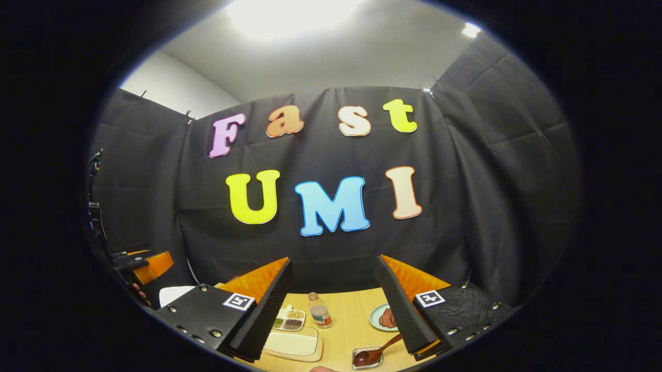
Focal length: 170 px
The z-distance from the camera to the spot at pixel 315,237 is 794 mm.
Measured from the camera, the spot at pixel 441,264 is 694 mm away.
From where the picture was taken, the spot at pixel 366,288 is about 740 mm away.
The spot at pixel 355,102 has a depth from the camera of 949 mm.
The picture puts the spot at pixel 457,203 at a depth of 749 mm.
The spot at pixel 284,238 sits 790 mm from the camera.
